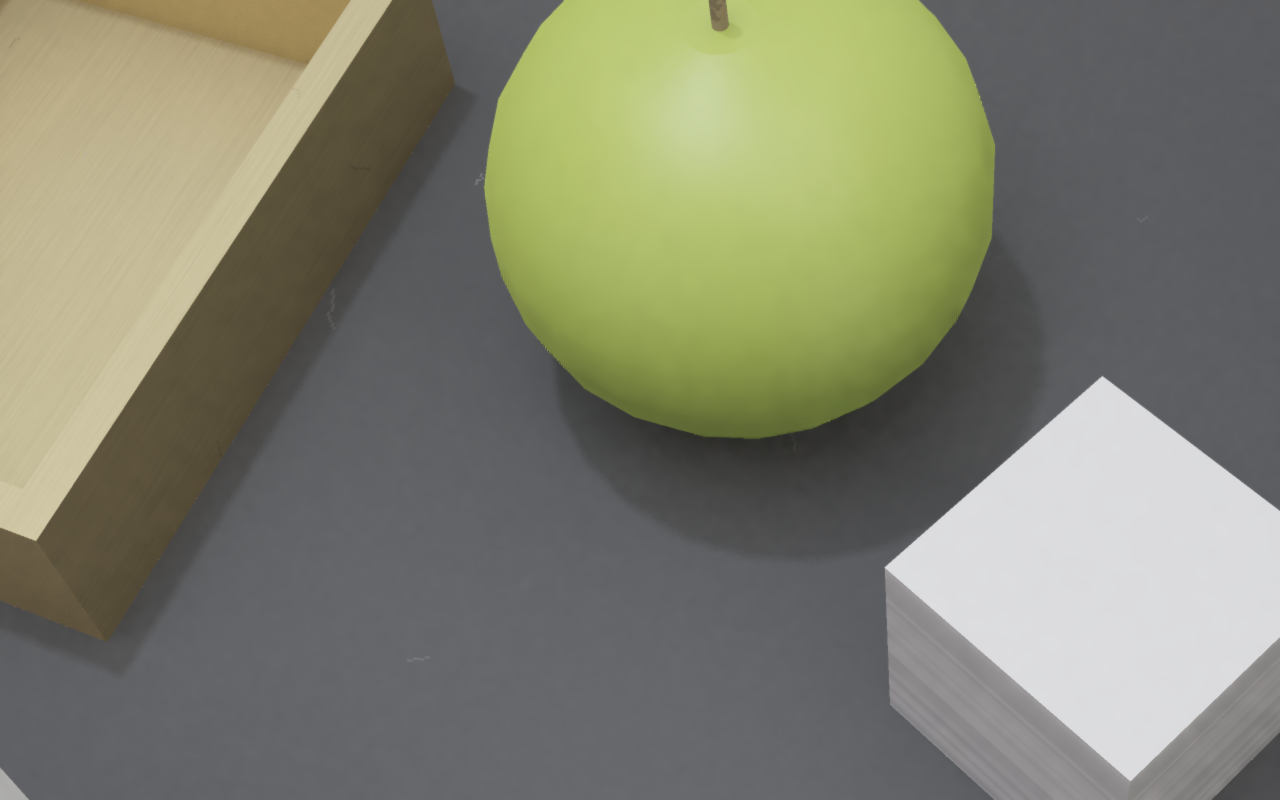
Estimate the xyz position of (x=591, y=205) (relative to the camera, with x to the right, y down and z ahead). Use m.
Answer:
(-0.007, -0.028, 0.306)

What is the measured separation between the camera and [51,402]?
1.219 feet

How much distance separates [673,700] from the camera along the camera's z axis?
13.02 inches

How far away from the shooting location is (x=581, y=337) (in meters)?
0.318

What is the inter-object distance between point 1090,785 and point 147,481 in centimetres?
15.6

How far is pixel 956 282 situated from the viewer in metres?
0.320

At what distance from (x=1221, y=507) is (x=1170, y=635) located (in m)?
0.021

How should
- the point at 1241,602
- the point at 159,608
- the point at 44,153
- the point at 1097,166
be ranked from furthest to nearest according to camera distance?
1. the point at 44,153
2. the point at 1097,166
3. the point at 159,608
4. the point at 1241,602

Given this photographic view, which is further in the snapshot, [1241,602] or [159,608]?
[159,608]

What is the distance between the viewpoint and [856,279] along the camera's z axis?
1.000 ft

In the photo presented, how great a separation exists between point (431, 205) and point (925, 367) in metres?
0.096

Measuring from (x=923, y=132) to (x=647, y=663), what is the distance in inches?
3.65

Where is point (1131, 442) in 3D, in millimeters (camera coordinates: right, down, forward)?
(68, 6, 297)

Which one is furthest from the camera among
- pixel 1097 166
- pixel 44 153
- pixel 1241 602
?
pixel 44 153

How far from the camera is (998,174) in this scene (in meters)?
0.379

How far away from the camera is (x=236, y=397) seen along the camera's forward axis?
36.3 cm

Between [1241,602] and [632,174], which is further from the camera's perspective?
[632,174]

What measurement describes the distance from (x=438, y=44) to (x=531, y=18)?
26mm

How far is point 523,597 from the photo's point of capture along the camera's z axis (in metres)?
0.344

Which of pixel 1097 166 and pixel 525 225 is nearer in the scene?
pixel 525 225

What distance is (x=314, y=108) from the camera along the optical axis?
36.1 cm

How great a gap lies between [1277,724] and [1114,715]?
1.95 inches

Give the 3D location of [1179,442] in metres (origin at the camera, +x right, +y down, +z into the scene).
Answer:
(0.074, 0.006, 0.296)
